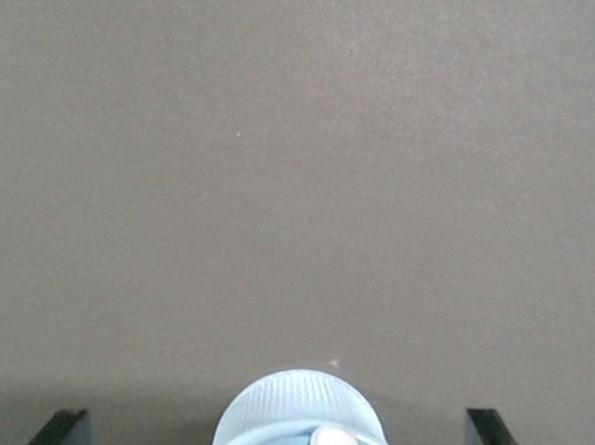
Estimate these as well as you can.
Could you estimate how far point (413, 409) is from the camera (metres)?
I'd estimate 0.30 meters.
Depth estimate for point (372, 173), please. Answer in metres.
0.30 meters, roughly.
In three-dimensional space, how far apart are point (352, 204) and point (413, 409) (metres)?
About 0.10 meters, straight-line.
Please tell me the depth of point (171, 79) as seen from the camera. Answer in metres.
Its depth is about 0.30 meters.
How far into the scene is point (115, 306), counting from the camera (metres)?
I'd say 0.30 meters.
